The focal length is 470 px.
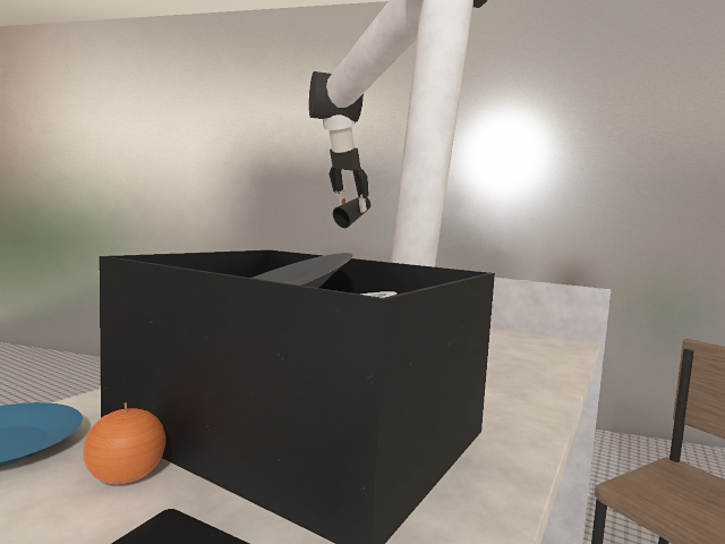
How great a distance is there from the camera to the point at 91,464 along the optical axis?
0.45 meters

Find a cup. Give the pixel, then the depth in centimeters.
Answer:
[351,211], 130.3 centimeters

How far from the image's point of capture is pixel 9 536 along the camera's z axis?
0.39 metres

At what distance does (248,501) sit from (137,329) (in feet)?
0.76

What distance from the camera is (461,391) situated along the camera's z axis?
1.799 feet

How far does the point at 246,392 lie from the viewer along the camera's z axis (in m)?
0.45

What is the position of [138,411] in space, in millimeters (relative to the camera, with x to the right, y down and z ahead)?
(-234, 146, 487)

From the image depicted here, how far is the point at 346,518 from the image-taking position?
1.304 feet

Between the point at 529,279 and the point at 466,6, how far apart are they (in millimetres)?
2271

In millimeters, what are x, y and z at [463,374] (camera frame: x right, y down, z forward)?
(119, 121, 549)

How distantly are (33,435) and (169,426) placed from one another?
7.26 inches

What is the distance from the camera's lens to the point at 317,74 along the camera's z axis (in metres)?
1.13

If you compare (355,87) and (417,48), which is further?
(355,87)

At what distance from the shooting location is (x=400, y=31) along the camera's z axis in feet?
2.81

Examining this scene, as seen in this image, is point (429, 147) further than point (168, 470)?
Yes

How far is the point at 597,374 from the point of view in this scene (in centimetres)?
118.3

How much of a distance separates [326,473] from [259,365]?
0.374 feet

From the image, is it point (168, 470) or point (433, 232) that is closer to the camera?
point (168, 470)
